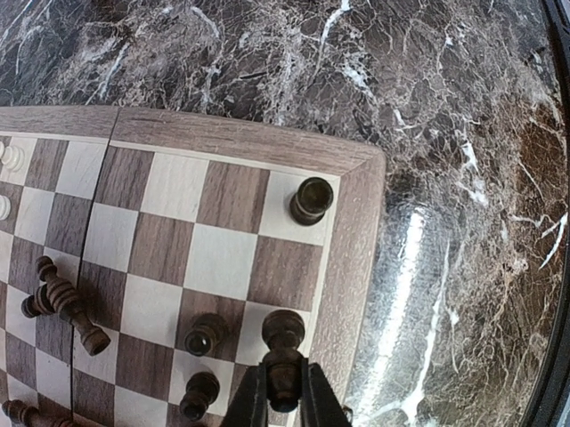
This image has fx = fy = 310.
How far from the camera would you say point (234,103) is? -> Roughly 6.8 in
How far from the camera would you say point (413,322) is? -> Roughly 6.1 in
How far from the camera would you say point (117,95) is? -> Roughly 6.9 in
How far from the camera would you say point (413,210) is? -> Roughly 6.5 in
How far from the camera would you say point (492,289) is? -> Roughly 6.2 in
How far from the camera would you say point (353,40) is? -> Roughly 7.1 in
